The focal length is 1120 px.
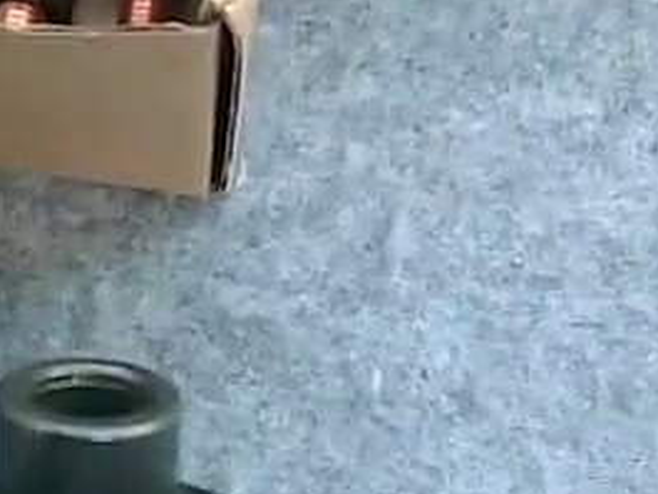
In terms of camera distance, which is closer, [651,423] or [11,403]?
[11,403]

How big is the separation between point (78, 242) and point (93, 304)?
0.012m

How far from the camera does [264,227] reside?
208 mm

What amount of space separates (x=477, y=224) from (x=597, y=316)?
0.089ft

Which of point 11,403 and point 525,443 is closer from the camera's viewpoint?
point 11,403

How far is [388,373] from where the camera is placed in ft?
0.659

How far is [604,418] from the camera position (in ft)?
0.667

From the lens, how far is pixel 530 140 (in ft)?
0.721

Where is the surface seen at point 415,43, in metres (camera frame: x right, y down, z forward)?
(0.017, -0.040, 0.224)

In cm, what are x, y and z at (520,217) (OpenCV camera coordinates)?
(3.5, -0.5, 21.4)

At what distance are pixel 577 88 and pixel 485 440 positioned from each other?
0.072m

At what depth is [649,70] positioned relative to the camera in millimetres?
228

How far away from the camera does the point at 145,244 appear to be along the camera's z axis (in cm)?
20.4

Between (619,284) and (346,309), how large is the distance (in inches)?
1.99

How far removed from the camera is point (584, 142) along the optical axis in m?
0.221

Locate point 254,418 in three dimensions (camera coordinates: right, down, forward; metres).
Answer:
(-0.013, 0.030, 0.195)

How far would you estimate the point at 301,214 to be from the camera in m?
0.209

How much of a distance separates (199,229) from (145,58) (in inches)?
2.22

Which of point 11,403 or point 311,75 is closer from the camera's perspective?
point 11,403

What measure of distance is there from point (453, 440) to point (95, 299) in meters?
0.068

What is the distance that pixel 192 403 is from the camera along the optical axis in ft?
0.639
